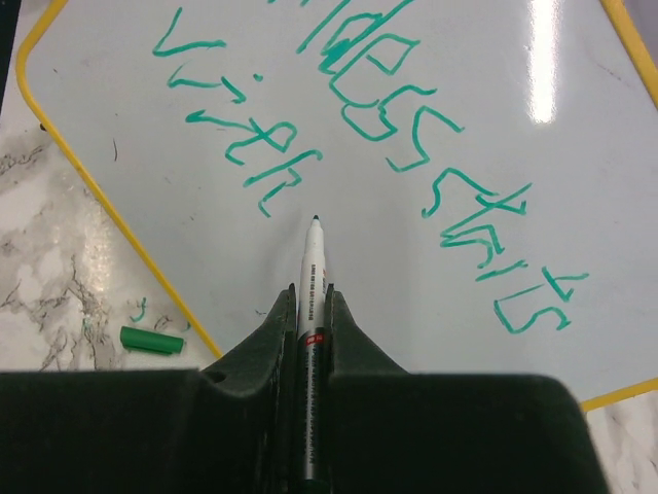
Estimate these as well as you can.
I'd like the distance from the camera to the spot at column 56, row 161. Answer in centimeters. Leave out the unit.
30.8
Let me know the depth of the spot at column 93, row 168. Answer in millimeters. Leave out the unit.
259
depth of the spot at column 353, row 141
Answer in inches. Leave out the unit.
7.7
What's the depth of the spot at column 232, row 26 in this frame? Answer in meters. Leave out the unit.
0.200
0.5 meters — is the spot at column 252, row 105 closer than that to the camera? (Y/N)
Y
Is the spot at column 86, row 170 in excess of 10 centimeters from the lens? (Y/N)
Y
